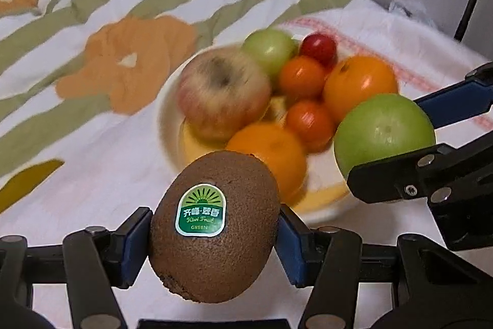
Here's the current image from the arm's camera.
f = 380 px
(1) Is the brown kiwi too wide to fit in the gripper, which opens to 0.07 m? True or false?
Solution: False.
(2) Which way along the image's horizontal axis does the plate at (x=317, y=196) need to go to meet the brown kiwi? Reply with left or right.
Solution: Left.
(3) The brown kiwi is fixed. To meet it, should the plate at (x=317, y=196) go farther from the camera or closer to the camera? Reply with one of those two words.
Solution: Closer.
